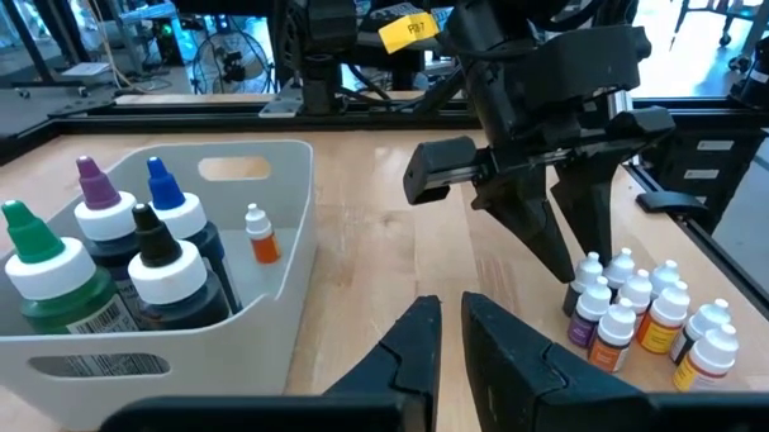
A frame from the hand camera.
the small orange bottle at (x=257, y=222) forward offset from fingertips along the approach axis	18.9 centimetres
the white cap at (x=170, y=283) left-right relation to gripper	left
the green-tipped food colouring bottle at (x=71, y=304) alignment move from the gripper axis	15.9 centimetres to the left and 3.6 centimetres down
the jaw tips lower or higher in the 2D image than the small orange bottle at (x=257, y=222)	lower
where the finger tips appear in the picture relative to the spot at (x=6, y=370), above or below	above
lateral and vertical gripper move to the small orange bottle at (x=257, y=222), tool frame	12.2 centimetres to the left and 4.0 centimetres down
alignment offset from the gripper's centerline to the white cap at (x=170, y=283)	10.9 centimetres to the left and 2.2 centimetres down
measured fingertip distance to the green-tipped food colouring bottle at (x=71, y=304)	17.4 centimetres
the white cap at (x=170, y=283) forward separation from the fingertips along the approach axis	5.5 centimetres
